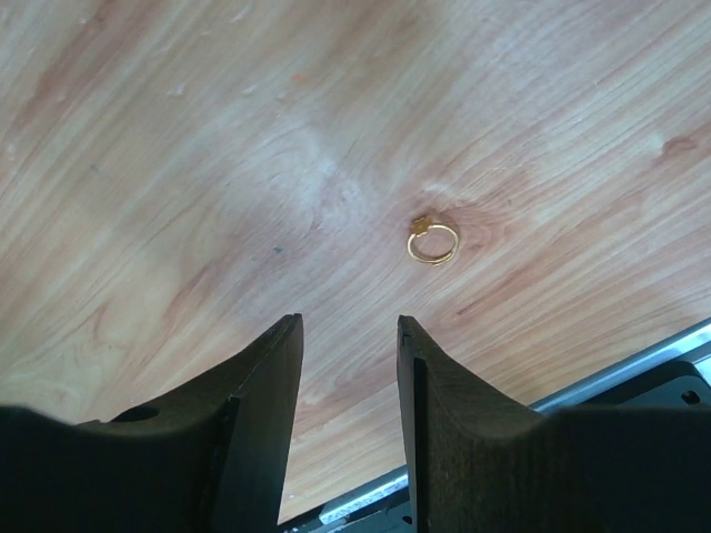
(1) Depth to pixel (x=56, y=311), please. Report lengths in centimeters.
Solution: about 24.5 cm
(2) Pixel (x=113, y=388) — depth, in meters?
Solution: about 0.274 m
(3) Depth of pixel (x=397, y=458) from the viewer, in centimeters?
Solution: about 28.4 cm
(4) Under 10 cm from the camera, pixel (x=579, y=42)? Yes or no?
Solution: no
